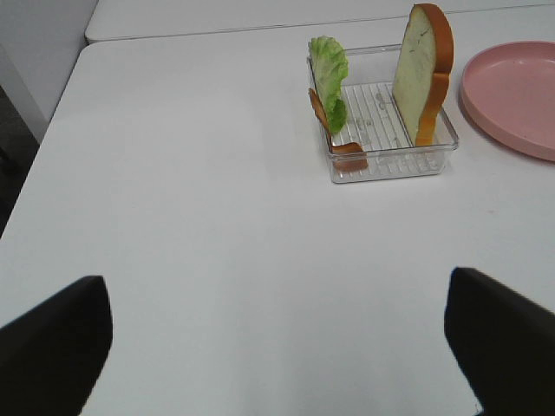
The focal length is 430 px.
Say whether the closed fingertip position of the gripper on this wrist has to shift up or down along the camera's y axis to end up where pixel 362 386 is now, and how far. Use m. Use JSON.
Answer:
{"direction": "down", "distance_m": 0.120}

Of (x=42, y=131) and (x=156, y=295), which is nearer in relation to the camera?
(x=156, y=295)

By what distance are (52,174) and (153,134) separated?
0.400ft

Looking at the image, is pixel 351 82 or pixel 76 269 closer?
pixel 76 269

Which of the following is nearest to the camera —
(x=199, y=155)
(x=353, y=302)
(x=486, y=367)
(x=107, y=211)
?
(x=486, y=367)

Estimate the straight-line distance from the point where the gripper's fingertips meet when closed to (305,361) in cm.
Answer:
25.1

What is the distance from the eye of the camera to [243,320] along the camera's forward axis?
0.372 m

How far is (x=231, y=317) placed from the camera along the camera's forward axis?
14.70 inches

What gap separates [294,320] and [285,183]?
0.158 m

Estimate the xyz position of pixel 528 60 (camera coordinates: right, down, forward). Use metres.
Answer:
(0.337, -0.172, 0.576)

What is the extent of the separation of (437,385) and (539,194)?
0.238 meters

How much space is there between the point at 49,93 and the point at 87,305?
558mm

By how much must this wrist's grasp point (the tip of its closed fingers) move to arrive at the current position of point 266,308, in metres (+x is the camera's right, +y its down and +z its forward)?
(-0.008, 0.073, 0.257)

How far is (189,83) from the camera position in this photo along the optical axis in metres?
0.600

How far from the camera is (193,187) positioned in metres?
0.474

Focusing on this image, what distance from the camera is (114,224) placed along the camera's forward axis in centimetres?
44.6

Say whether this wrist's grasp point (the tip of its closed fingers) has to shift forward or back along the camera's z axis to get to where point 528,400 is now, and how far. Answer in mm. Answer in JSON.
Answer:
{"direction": "back", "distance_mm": 34}

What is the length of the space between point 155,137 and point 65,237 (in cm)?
16.1

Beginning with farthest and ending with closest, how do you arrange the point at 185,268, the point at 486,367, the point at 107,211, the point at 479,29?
the point at 479,29 > the point at 107,211 > the point at 185,268 > the point at 486,367

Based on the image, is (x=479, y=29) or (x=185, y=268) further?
(x=479, y=29)

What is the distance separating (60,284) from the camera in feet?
1.320

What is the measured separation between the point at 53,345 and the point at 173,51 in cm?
62.4

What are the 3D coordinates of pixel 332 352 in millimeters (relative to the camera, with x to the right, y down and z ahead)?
(46, 133, 351)

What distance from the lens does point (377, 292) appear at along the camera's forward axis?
38.3 cm

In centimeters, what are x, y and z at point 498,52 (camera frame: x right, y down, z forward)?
(29.5, -18.2, 57.3)

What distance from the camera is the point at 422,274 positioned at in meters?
0.393

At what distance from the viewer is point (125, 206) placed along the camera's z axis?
461mm
